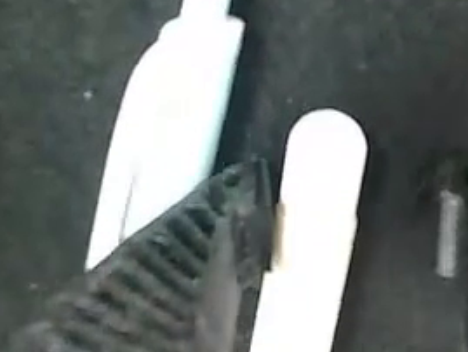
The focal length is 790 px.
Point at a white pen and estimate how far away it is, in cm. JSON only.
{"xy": [308, 274], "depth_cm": 12.5}
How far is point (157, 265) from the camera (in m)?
0.103
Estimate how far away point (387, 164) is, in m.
0.125
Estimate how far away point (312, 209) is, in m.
0.122
